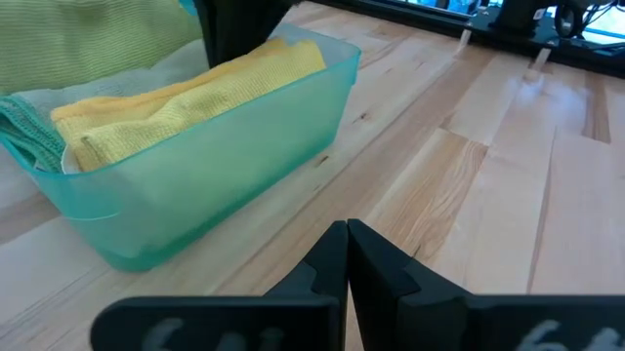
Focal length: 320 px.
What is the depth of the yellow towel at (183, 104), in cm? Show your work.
Physical size ≈ 14.6 cm
Edges: (66, 142), (324, 60)
Size in the image = √((324 - 66)² + (142 - 60)²) = 271 px
Depth = focal length × physical size / size in the image = 320 × 14.6 / 271 = 17.2 cm
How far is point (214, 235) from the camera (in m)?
0.17
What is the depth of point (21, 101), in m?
0.17
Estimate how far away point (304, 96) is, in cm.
17.6
